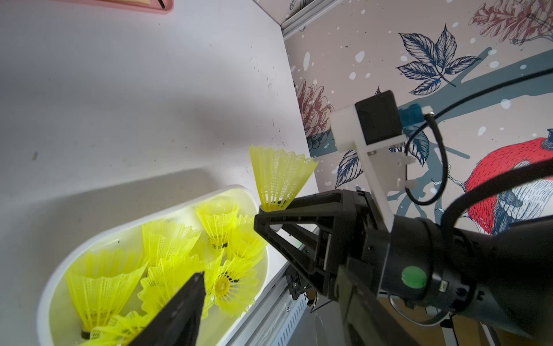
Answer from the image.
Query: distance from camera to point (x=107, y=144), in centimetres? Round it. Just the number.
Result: 23
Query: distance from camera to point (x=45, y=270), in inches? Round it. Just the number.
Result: 7
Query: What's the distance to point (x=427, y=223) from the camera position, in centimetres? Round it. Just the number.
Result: 14
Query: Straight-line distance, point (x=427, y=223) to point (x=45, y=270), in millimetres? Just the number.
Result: 321
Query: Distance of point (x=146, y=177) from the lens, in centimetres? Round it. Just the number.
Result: 25
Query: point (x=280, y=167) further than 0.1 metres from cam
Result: yes
